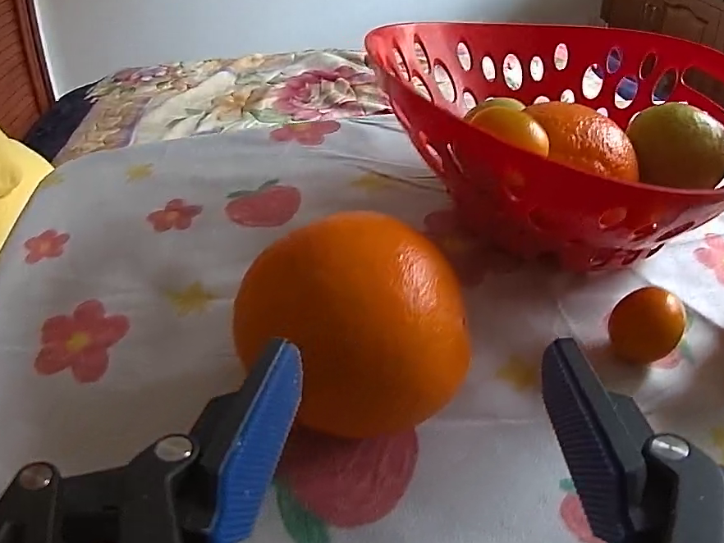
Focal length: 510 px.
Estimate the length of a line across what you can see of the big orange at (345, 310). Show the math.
True size ~ 7.8 cm
Endpoints: (279, 240), (438, 410)
Apparent size = sqrt((438 - 279)**2 + (410 - 240)**2) = 233 px
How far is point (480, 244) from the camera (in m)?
0.284
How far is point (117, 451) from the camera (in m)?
0.162
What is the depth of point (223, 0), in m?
1.774
